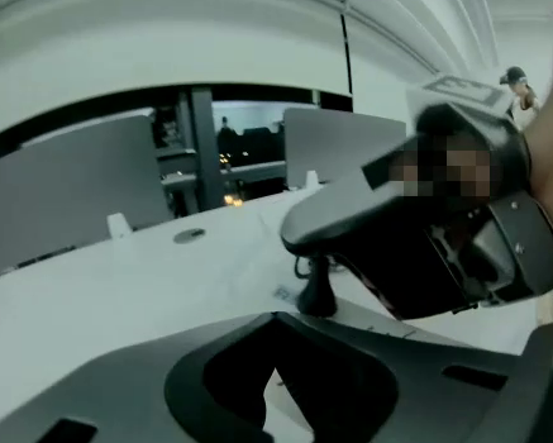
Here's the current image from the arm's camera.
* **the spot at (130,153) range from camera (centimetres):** 32.6
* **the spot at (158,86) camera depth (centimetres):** 52.1
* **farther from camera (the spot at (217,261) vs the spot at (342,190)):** spot at (217,261)
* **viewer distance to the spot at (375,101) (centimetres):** 105.2
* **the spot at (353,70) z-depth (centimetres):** 89.9
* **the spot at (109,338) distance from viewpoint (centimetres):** 14.5
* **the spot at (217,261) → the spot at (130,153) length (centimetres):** 29.6
